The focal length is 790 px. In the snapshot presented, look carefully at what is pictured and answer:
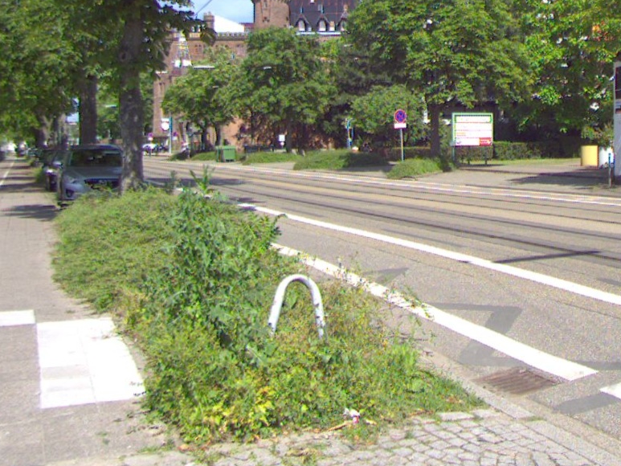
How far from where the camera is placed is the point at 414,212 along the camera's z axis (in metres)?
15.5

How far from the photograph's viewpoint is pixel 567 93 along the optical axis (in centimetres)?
4690

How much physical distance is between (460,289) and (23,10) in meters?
19.3

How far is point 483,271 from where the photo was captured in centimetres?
899

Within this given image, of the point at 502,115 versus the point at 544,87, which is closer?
the point at 544,87

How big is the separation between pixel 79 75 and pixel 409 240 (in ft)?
50.9

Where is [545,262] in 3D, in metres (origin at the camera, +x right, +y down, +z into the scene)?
(2.79, 0.35, 9.12)

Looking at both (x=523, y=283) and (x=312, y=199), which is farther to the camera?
(x=312, y=199)

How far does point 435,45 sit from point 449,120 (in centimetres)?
1388

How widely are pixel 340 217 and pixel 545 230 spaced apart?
4.37m

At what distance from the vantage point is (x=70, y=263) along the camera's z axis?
8889mm

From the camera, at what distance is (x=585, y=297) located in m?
7.44

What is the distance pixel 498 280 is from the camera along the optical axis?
8502 mm

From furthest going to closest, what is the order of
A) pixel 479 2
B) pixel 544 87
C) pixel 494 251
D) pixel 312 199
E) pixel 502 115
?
1. pixel 502 115
2. pixel 544 87
3. pixel 479 2
4. pixel 312 199
5. pixel 494 251

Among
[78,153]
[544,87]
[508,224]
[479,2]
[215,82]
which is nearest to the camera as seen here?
[508,224]

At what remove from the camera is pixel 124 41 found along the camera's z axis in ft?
45.3

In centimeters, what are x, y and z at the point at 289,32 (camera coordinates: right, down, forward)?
(-150, -1474, 6031)

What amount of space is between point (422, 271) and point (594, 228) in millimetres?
4376

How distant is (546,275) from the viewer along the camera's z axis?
27.6ft

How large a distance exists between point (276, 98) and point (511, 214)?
60.2 meters

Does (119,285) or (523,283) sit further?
(523,283)

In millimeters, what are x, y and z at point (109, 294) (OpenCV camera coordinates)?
(-1800, 526, 7677)

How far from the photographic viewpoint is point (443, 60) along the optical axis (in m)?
36.4
